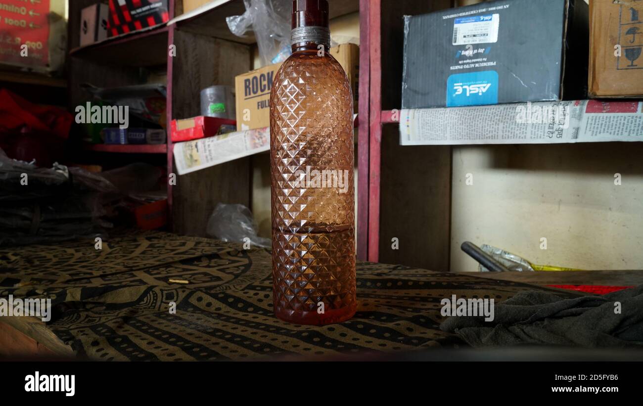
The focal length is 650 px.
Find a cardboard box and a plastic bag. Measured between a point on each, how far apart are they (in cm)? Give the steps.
Cardboard box: at (263, 85), depth ≈ 124.2 cm
Plastic bag: at (515, 261), depth ≈ 116.7 cm
Offset in the image plane ≈ 56.3 cm
Depth offset = 124.2 − 116.7 = 7.5 cm
Straight-line distance = √(offset in the image plane² + depth offset²) = √(56.3² + 7.5²) = 56.8 cm
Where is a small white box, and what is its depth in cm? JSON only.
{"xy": [94, 23], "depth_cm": 172.1}
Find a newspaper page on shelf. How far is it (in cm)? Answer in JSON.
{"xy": [220, 149], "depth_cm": 129.6}
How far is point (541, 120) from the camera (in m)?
0.929
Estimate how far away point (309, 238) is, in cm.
72.7
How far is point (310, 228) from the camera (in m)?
0.727
